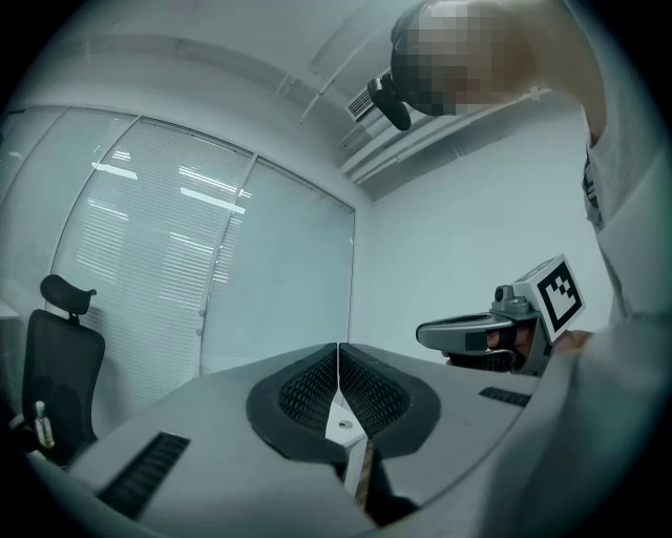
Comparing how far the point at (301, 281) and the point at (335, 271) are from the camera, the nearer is the point at (301, 281).
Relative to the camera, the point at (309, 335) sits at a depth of 1.2 meters.
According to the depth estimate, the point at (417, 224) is 1.4 meters from the camera.
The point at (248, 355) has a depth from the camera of 0.9 meters.
